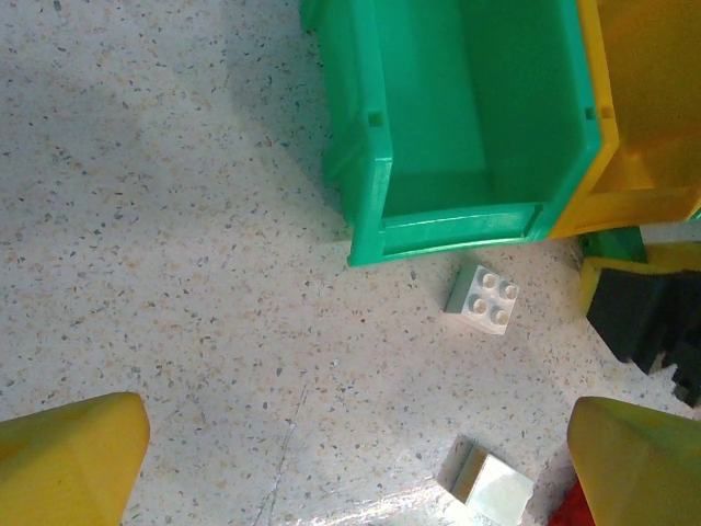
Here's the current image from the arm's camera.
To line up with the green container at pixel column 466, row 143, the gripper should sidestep right.
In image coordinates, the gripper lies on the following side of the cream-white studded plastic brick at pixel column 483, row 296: left.
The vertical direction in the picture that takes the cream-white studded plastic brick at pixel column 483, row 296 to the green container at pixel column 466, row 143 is up.
